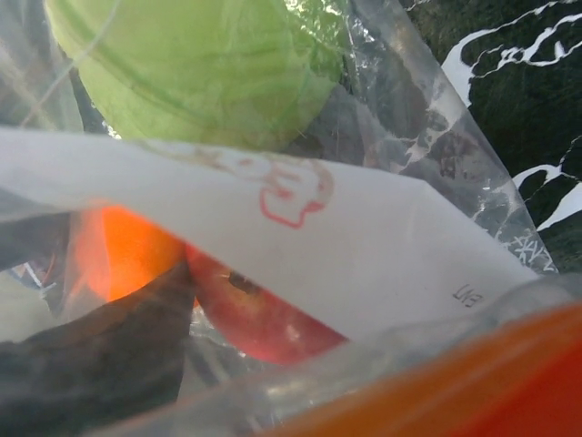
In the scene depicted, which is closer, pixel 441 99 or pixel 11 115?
pixel 441 99

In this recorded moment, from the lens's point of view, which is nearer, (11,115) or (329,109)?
(329,109)

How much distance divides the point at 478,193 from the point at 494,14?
6.6cm

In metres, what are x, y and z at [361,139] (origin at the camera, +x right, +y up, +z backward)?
(0.030, 0.037, -0.158)

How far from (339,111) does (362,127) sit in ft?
0.04

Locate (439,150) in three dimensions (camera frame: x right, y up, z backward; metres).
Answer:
(0.060, 0.030, -0.148)

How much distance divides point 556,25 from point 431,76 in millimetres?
41

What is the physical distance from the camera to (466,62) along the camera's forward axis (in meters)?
0.13

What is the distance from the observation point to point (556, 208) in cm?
13.6

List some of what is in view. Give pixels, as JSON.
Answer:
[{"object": "red tomato", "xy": [259, 319]}]

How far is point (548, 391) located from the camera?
42 mm

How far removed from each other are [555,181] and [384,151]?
6.5 centimetres

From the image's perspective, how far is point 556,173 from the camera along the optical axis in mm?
133

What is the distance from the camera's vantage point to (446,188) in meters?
0.15

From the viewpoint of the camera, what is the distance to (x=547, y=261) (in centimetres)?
14.2

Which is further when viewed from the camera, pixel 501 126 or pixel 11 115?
pixel 11 115

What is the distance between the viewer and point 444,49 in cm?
13.5

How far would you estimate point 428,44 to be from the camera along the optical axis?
0.450ft
